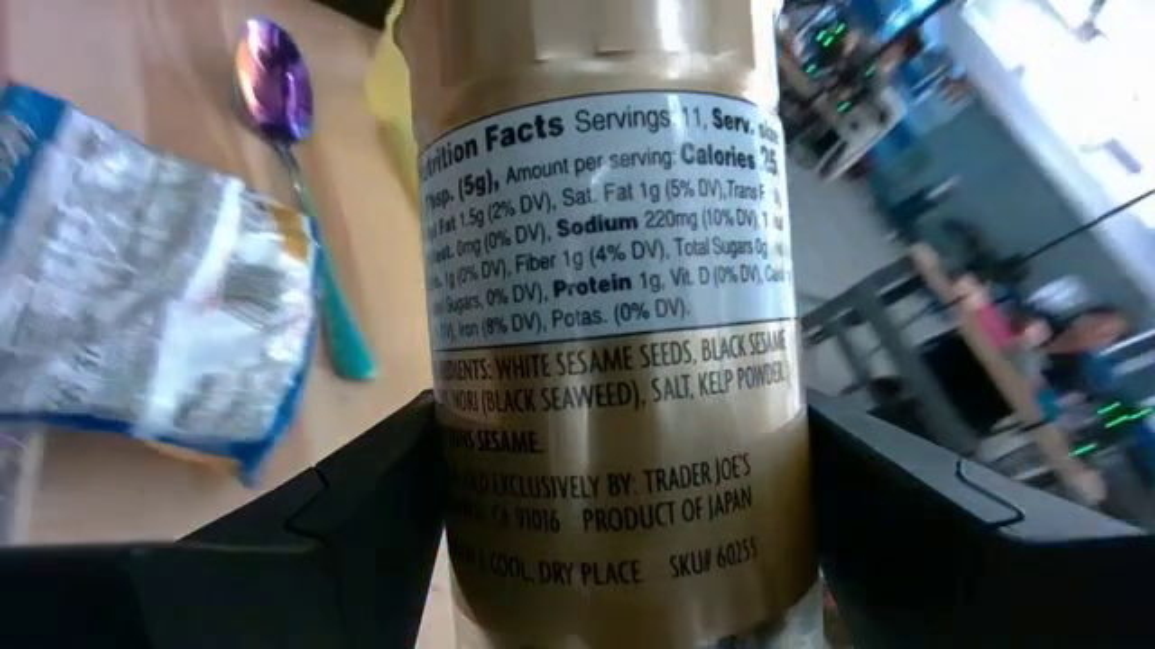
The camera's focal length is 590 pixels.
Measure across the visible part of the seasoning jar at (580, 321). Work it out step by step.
Real size ≈ 5.2 cm
Edge pixels: (430, 334), (795, 304)
Size in the image = √((795 − 430)² + (334 − 304)²) = 366 px
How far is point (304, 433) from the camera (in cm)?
23.9
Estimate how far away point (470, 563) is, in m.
0.082
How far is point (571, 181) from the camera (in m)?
0.071
